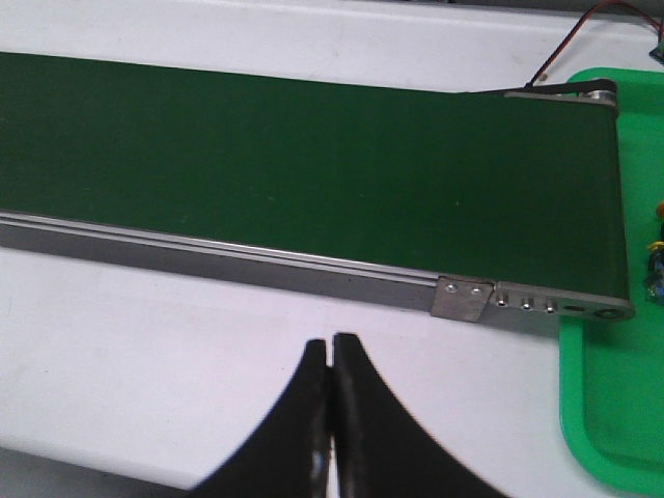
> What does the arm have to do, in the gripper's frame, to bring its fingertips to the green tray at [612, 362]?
right 18.6 centimetres, down 12.9 centimetres, forward 19.7 centimetres
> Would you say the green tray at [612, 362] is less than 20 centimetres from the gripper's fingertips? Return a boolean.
false
